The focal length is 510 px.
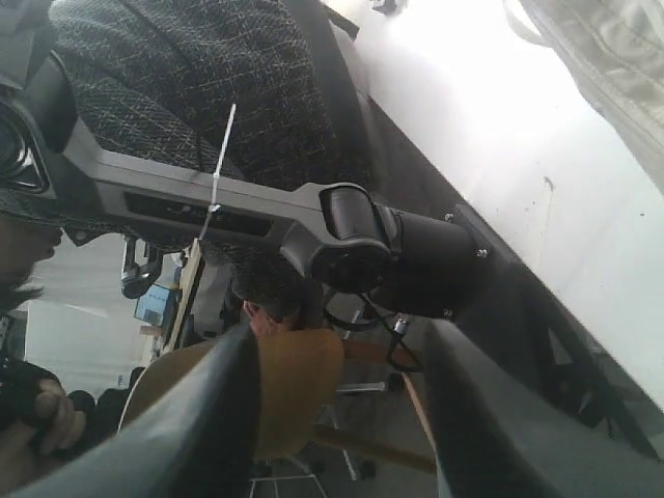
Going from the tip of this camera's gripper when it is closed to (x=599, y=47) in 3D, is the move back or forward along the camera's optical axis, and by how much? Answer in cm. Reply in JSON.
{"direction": "forward", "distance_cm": 12.7}

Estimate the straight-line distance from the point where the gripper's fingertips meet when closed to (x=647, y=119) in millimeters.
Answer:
179

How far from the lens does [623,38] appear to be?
0.239m

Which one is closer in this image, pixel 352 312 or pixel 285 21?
pixel 352 312

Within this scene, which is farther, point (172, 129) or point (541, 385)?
point (172, 129)

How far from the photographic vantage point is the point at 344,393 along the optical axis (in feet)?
7.069

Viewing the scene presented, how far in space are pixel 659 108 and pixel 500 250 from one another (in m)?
0.259

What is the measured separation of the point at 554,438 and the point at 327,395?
88.4 cm

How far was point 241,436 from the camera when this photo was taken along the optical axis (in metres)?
0.102

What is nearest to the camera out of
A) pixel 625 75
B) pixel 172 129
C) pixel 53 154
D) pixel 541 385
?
pixel 625 75

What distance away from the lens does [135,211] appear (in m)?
0.392

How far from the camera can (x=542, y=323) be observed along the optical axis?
0.438m

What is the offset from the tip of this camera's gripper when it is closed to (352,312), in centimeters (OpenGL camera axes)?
(2.3, -6.6, -47.6)

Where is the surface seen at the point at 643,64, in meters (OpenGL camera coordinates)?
(0.137, 0.071, -0.226)

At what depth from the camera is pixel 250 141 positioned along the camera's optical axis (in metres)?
0.797

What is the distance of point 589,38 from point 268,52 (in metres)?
0.595

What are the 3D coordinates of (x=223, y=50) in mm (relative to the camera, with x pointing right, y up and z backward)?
(-158, 261, -757)

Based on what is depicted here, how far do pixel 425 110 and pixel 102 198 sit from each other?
0.443 m

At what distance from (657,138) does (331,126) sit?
647 mm

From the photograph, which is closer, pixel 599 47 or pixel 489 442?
pixel 489 442

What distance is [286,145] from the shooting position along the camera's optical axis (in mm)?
818

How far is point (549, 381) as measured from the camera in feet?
1.456

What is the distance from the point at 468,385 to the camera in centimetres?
8.7

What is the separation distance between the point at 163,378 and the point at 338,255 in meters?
0.456

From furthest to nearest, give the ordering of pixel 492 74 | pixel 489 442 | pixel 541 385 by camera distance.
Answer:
pixel 492 74
pixel 541 385
pixel 489 442

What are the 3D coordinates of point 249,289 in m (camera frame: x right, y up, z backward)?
(-0.126, -0.097, -0.790)

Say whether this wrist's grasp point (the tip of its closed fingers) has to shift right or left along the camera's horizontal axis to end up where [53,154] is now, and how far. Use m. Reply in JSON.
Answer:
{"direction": "left", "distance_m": 0.183}
